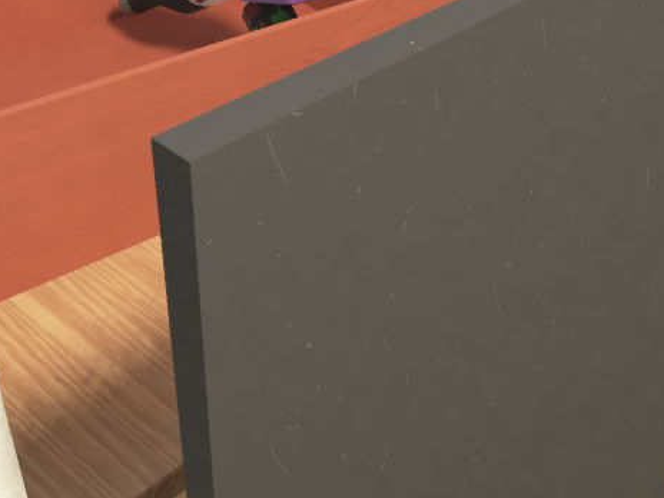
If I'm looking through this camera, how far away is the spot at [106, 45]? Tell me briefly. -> The spot at [106, 45] sits 123.8 cm from the camera.
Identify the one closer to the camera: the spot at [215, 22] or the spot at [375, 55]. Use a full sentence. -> In the depth comparison of the spot at [215, 22] and the spot at [375, 55], the closer one is the spot at [375, 55].
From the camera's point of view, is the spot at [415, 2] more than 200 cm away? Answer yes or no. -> no
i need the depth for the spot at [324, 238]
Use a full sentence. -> Relative to the camera, the spot at [324, 238] sits at a depth of 41.7 cm.
